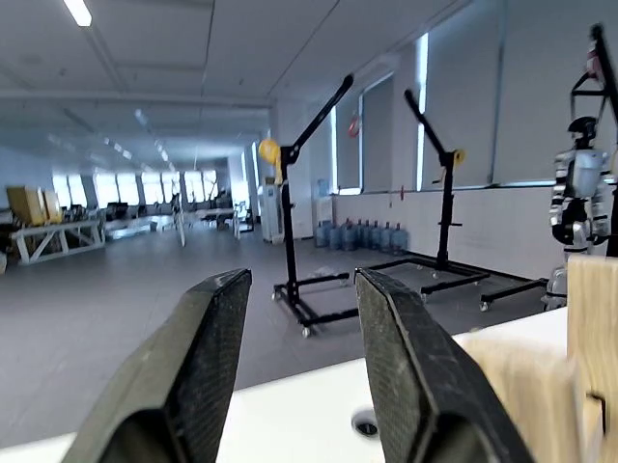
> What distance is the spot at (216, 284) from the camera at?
~7.8 cm.
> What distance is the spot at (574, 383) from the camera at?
~10.9 cm.
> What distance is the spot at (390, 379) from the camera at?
~6.6 cm.
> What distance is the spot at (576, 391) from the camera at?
~11.0 cm.
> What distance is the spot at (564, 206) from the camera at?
~164.1 cm.
